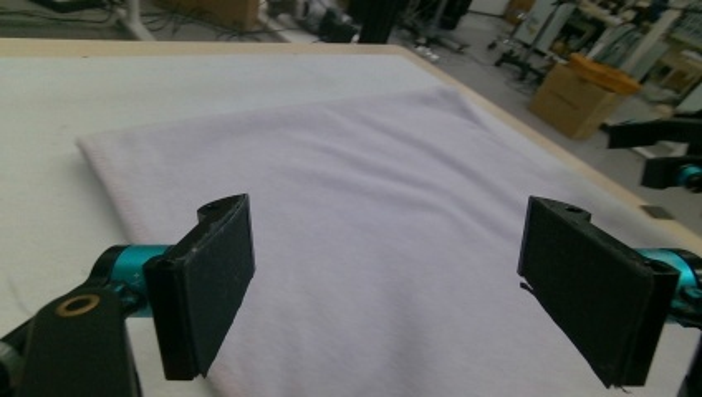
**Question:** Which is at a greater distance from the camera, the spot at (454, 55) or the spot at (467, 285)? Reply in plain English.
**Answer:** For the spot at (454, 55) versus the spot at (467, 285), the deeper object is the spot at (454, 55).

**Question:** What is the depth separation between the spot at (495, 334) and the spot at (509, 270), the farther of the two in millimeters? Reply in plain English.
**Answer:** The spot at (509, 270) sits deeper in the scene than the spot at (495, 334), by 45mm.

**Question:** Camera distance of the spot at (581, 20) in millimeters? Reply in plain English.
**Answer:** From the viewpoint of this photo, the spot at (581, 20) is 3669mm away.

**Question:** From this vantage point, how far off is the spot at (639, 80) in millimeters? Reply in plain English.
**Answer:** The distance from the camera to the spot at (639, 80) is 3035mm.

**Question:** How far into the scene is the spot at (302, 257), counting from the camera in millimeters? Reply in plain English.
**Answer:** The spot at (302, 257) has a depth from the camera of 199mm.

